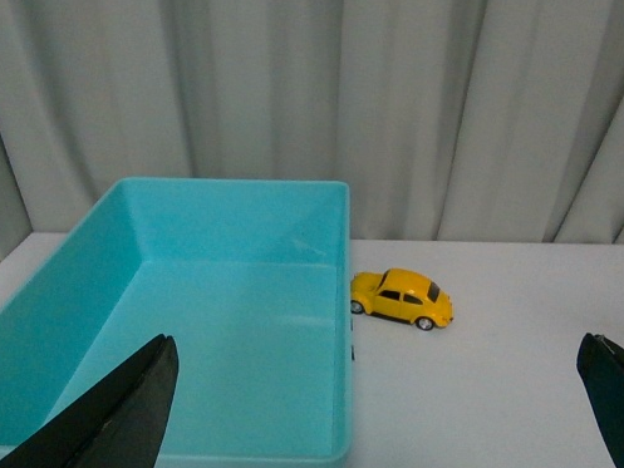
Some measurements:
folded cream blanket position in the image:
no folded cream blanket visible
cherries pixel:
cherries not visible
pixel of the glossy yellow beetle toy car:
(402,297)
